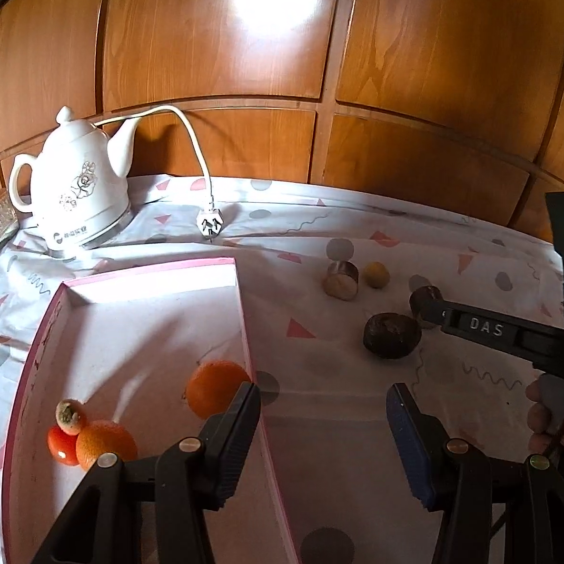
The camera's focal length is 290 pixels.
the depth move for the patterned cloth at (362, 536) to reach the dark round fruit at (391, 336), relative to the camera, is farther
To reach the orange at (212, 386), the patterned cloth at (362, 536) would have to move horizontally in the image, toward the left.
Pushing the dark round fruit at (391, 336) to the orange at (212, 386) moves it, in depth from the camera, closer
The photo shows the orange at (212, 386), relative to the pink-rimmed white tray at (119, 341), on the right.
